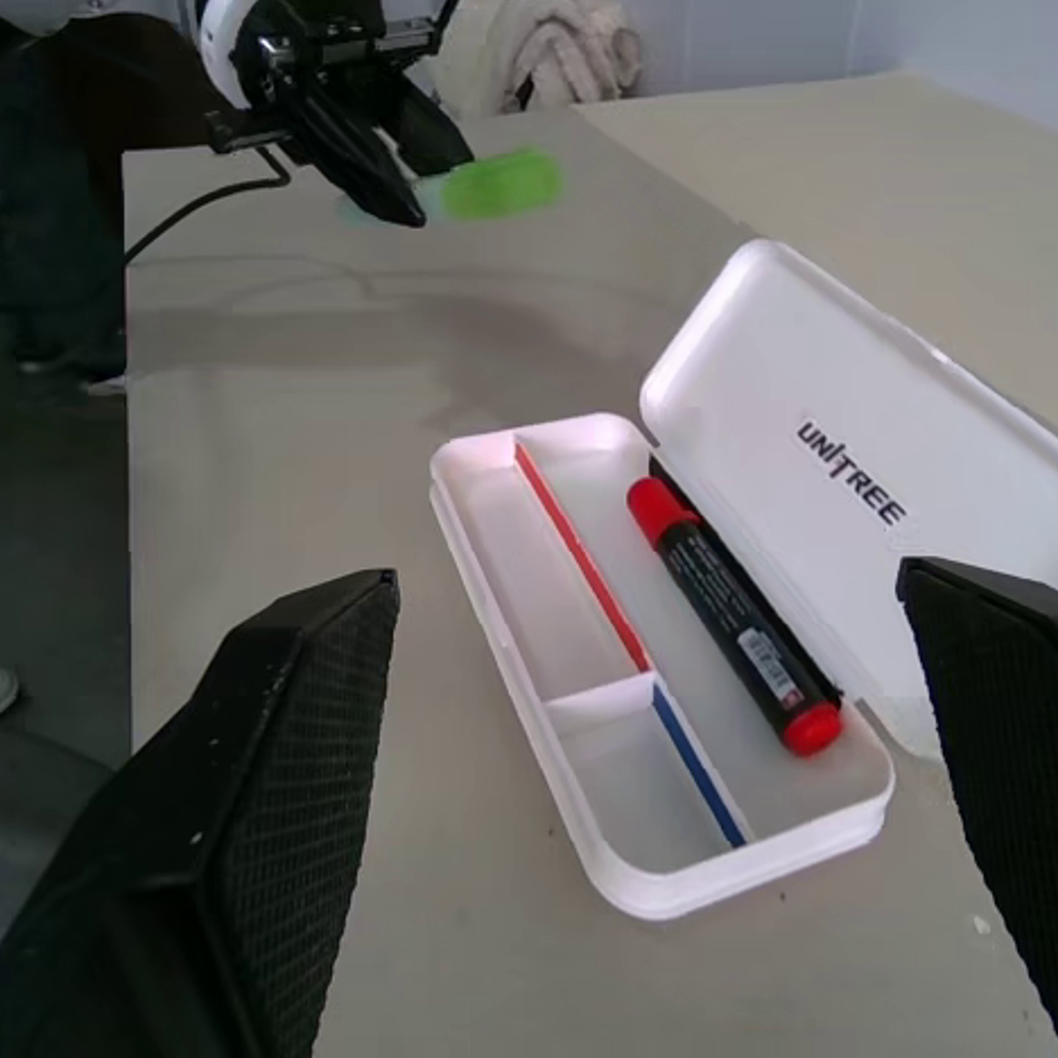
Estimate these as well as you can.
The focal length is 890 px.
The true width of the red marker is 18 millimeters.
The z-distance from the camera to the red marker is 261 millimeters.
